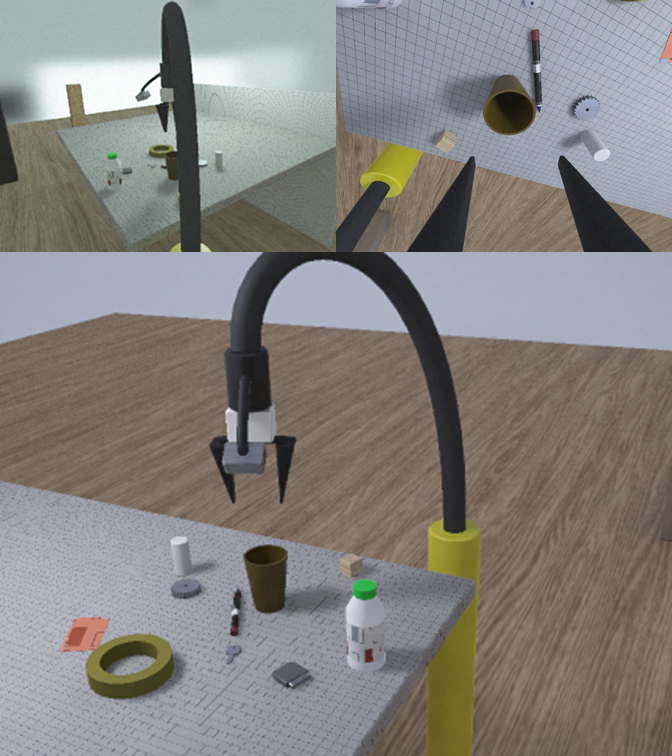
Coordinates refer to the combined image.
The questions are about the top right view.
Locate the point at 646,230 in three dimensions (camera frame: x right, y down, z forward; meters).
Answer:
(1.542, 1.128, 1.851)

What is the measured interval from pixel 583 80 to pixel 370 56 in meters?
0.330

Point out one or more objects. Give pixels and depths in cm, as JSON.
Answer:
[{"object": "gear", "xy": [586, 107], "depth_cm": 29.5}, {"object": "pen", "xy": [536, 67], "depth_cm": 25.7}, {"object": "block", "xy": [446, 142], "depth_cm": 31.4}, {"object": "cup", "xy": [508, 107], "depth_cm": 27.7}, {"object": "cylinder", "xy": [594, 145], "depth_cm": 29.8}]

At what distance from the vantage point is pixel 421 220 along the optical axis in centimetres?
167.7

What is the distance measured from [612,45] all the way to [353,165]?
1.651 m

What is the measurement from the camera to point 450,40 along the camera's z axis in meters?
0.244

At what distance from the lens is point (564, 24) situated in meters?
0.235

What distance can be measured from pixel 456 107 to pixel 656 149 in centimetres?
42.6

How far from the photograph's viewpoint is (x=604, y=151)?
28.7cm

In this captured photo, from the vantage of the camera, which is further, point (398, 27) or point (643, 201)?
point (643, 201)

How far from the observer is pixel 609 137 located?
347mm

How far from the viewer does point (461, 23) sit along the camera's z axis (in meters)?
0.234

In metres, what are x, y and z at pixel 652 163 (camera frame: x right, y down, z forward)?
(0.339, 0.087, 0.392)

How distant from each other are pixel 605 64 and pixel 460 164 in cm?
116.0

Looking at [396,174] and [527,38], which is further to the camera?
[396,174]

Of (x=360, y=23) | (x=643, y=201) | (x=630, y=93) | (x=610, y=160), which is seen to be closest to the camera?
(x=360, y=23)

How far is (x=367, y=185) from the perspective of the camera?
39.1 cm

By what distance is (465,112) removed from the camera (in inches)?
12.21
